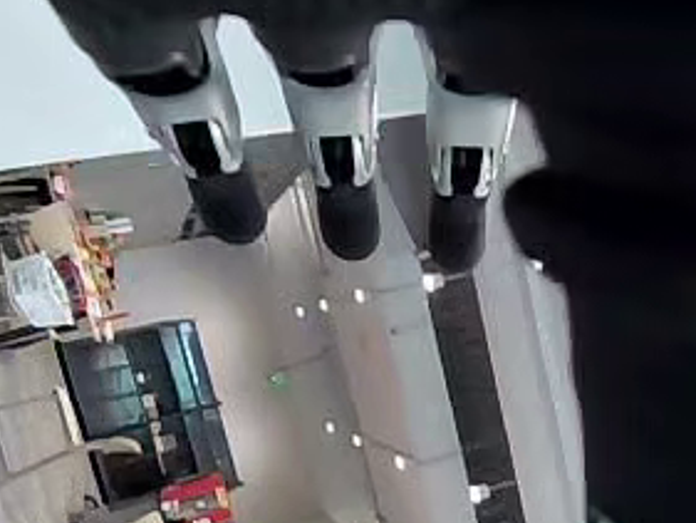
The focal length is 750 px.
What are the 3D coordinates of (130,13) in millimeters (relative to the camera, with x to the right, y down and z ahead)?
(-21, -24, 84)

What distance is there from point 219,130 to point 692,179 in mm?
117

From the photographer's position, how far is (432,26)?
0.217ft

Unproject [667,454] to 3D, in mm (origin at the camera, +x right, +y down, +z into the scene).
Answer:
(28, 17, 62)

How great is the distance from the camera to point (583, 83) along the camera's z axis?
54mm

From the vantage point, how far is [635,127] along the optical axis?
0.175 feet

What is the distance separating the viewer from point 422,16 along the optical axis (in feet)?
0.218

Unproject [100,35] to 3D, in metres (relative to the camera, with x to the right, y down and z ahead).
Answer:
(-0.028, -0.025, 0.095)

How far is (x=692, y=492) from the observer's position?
6.2 cm

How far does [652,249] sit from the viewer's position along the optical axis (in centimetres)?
5.5

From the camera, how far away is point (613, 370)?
6.3cm

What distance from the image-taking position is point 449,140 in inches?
6.29

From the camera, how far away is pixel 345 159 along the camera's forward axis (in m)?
0.180
